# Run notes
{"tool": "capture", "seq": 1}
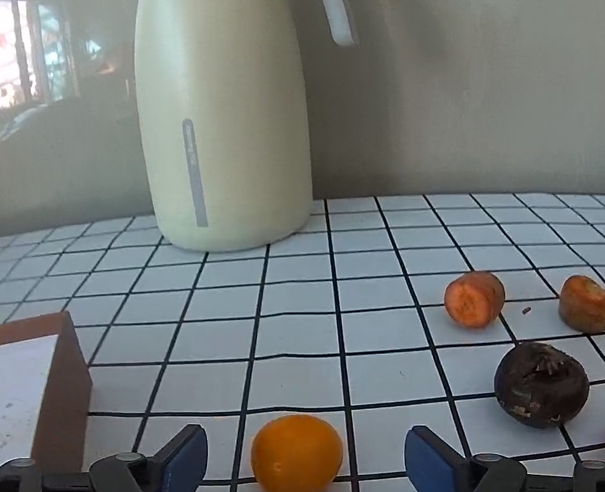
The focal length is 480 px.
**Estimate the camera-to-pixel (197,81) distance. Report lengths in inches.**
12.4 in

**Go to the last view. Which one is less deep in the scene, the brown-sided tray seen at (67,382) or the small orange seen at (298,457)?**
the small orange

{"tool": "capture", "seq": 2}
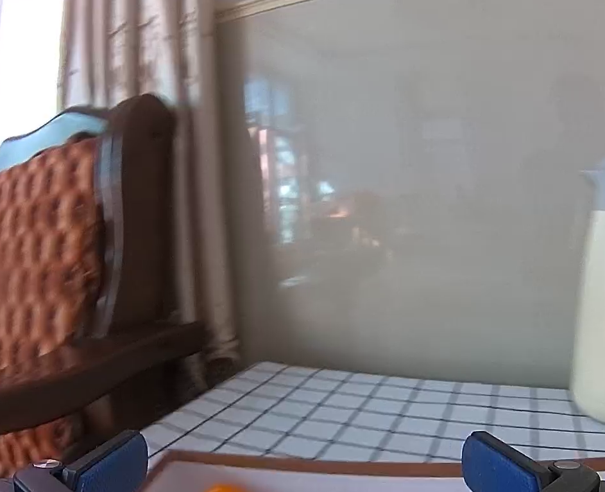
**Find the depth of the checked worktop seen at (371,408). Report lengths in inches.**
19.6 in

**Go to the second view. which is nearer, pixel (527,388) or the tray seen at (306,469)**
the tray seen at (306,469)

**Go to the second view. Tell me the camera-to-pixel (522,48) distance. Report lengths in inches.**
21.3 in

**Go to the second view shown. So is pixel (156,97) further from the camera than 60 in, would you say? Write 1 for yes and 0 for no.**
0

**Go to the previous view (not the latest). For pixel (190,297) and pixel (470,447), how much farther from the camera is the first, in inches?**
5.2 in

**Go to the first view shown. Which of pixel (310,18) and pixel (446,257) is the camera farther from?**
pixel (310,18)

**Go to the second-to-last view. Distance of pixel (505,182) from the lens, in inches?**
19.0 in

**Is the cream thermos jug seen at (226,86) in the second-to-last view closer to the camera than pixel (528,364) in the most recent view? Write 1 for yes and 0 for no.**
1

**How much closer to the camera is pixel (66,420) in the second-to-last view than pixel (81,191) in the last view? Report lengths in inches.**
17.5 in

